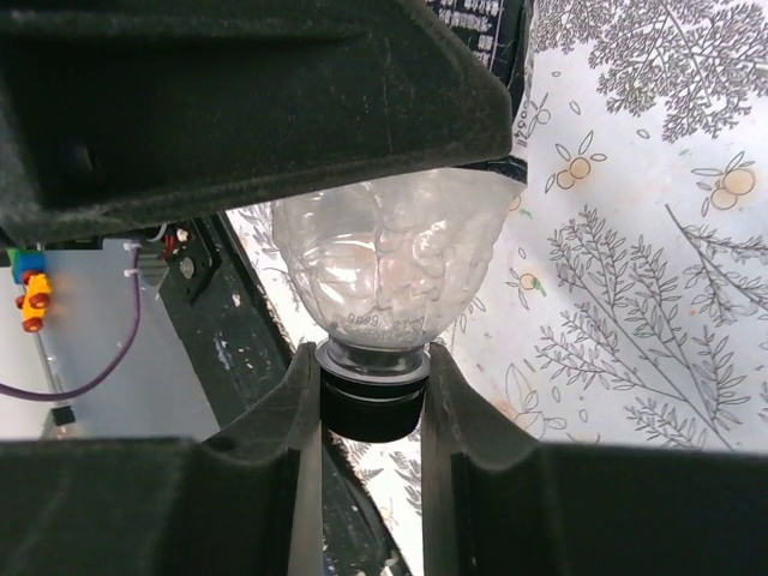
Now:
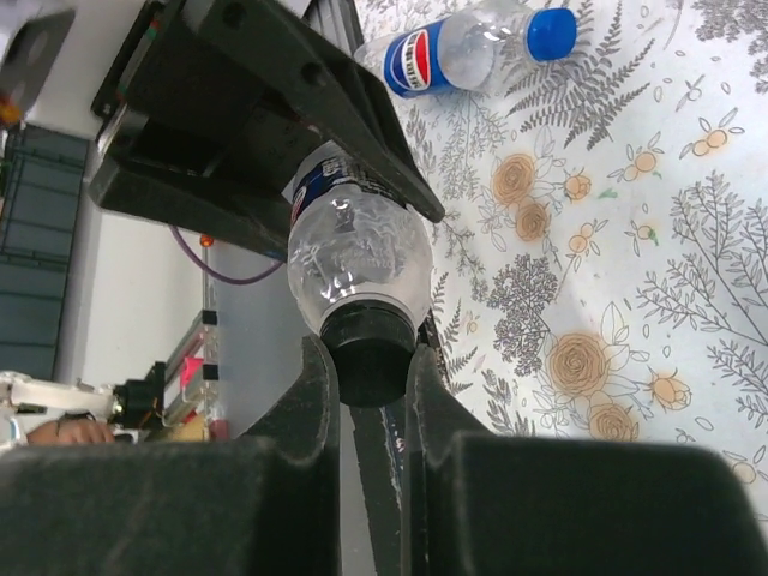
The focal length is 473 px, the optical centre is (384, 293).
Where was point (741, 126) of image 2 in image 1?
[602, 152]
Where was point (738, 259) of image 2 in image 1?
[635, 306]
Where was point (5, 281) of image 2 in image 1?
out of view
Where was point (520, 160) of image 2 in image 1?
hidden
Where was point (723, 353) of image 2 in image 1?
[642, 413]
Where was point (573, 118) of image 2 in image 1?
hidden
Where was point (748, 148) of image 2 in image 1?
[615, 177]
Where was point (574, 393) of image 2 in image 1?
hidden
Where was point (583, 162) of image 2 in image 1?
hidden
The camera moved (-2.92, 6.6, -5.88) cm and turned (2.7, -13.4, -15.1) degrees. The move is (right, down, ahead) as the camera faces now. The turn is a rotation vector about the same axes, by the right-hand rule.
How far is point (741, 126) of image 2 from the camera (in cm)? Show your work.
Same point in image 1: (602, 152)
Lens distortion: small
Corrected for the turn = (602, 152) rotated by (-2.7, 13.4, 15.1) degrees = (784, 242)
Parallax in y = 242 − 126 = 116 px
Pixels from centre = 242 − 293 = -51 px
Depth = (focal length × move down − pixels from centre × move ahead) ÷ parallax = (473 × 6.6 − (-51) × (-5.88)) ÷ 116 = (3121.8 − 299.88) ÷ 116 = 2821.92 ÷ 116 = 24.3 cm
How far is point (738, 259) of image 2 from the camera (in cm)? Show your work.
Same point in image 1: (635, 306)
Lens distortion: small
Corrected for the turn = (635, 306) rotated by (-2.7, 13.4, 15.1) degrees = (783, 426)
Parallax in y = 426 − 259 = 167 px
Pixels from centre = 426 − 293 = 133 px
Depth = (focal length × move down − pixels from centre × move ahead) ÷ parallax = (473 × 6.6 − 133 × (-5.88)) ÷ 167 = (3121.8 − (-782.04)) ÷ 167 = 3903.84 ÷ 167 = 23.4 cm
